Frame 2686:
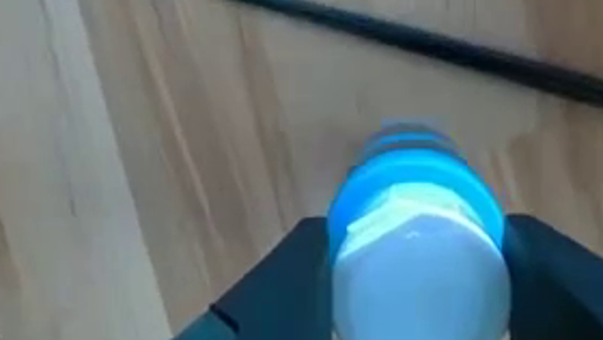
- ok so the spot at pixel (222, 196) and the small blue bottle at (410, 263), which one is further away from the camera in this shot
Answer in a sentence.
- The more distant is the spot at pixel (222, 196).
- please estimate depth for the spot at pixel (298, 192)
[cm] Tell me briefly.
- Somewhere near 21.8 cm.
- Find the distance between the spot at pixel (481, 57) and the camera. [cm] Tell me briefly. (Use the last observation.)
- Roughly 20.1 cm.
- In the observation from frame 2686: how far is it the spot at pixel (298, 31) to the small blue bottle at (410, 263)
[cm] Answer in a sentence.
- I'd say 12.6 cm.
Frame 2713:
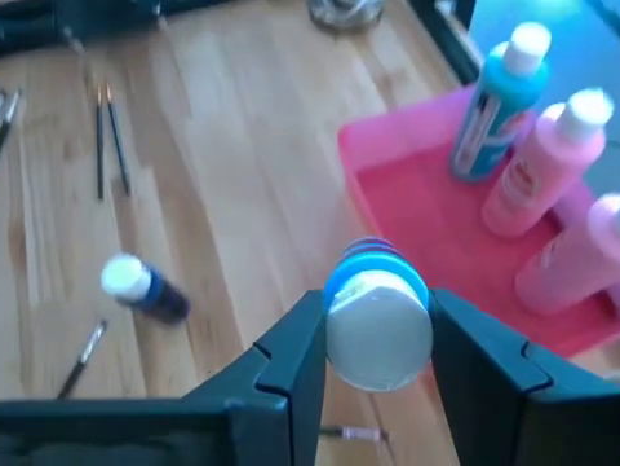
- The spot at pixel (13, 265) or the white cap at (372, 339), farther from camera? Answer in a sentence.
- The spot at pixel (13, 265) lies farther out.
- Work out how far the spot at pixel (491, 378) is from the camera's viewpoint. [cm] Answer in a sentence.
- That's 6.6 cm.
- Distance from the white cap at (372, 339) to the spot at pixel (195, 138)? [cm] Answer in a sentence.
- I get 41.7 cm.
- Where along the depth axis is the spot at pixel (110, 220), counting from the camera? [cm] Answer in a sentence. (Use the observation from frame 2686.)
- The spot at pixel (110, 220) sits about 22.8 cm away.
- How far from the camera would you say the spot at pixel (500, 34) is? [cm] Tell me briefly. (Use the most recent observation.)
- 163.9 cm, roughly.
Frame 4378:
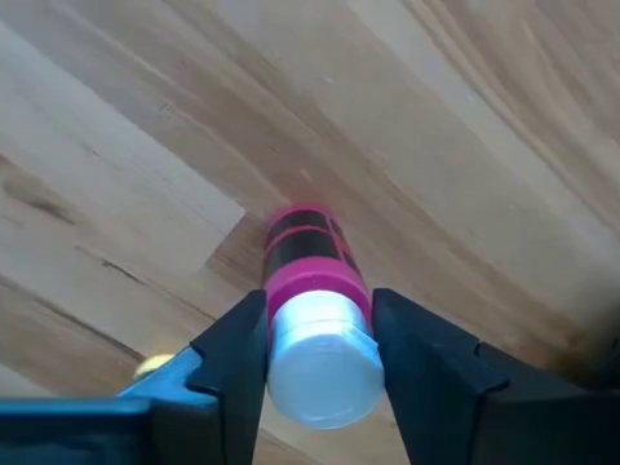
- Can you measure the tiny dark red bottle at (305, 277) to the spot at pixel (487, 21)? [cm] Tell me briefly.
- Around 13.6 cm.
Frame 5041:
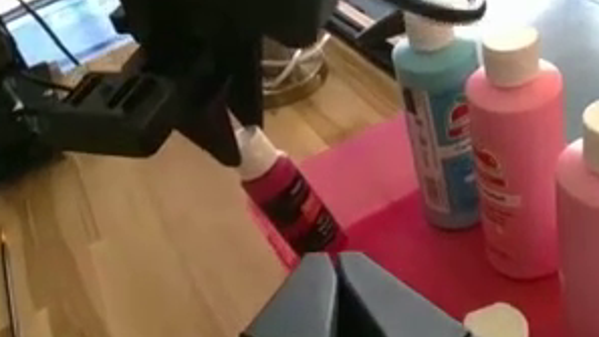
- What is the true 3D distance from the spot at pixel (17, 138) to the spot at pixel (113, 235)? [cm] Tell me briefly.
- Roughly 19.3 cm.
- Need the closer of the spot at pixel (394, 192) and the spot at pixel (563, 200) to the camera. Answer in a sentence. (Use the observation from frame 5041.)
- Pretty sure it's the spot at pixel (563, 200).
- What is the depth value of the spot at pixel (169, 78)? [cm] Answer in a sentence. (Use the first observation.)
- That's 21.9 cm.
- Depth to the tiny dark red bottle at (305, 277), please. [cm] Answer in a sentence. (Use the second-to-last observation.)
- I'd estimate 11.0 cm.
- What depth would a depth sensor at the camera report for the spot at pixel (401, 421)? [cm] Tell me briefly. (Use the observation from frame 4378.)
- Somewhere near 8.8 cm.
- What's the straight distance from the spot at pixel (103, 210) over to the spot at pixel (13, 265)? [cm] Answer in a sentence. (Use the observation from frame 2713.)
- It's about 9.5 cm.
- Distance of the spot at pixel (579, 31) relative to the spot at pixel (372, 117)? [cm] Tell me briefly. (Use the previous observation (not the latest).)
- roughly 9.2 cm
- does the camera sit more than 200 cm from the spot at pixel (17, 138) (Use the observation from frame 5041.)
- No
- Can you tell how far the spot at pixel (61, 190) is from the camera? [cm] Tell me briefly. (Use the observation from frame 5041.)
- 62.7 cm, roughly.
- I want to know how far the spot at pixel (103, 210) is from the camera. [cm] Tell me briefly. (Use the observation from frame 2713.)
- Depth: 44.1 cm.
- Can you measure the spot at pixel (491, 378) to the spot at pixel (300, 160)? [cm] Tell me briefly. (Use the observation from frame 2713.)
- Around 39.9 cm.
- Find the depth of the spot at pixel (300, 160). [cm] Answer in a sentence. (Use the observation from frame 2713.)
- The depth is 44.9 cm.
